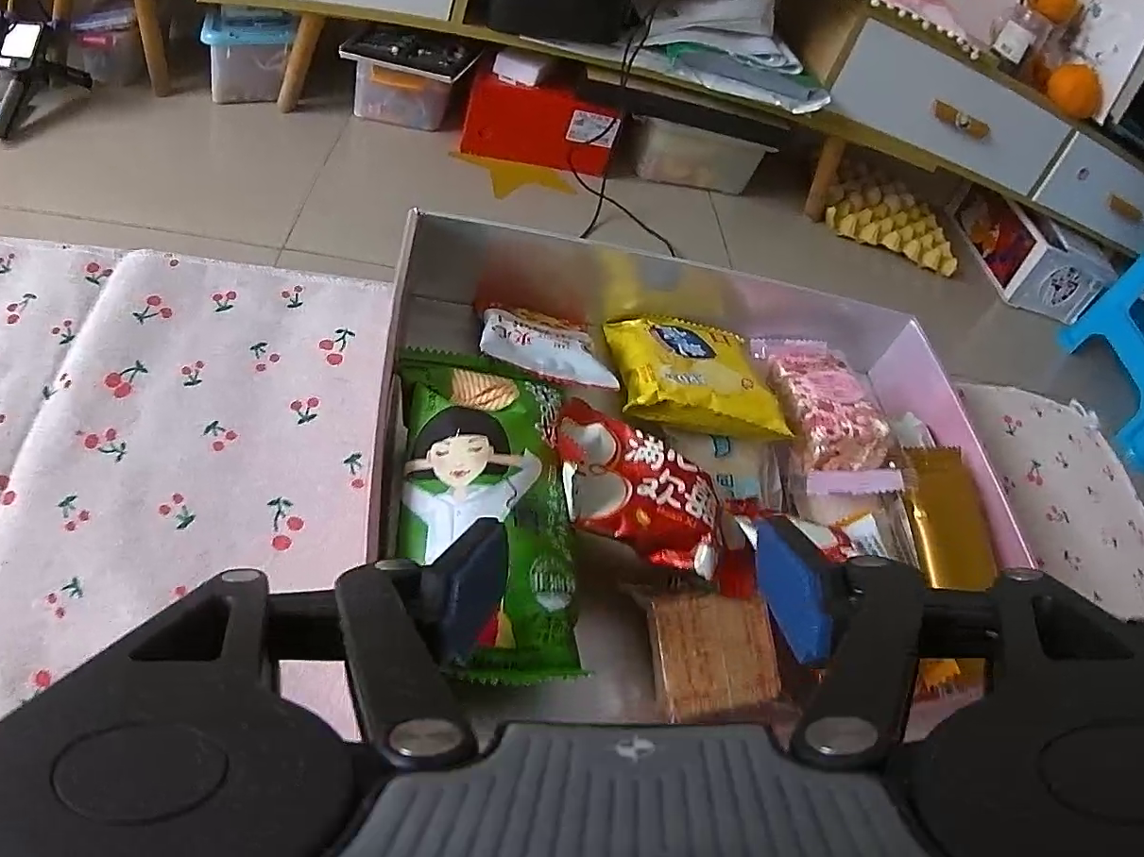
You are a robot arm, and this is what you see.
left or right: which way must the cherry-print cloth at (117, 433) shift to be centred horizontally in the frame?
Right.

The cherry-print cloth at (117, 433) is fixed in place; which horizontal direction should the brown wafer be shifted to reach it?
Left.

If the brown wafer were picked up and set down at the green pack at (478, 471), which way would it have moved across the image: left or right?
Left.

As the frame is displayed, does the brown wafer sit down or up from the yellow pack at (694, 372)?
Down.

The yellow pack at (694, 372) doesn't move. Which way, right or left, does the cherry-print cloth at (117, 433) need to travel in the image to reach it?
Right.

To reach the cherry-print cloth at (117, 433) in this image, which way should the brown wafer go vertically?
Up.

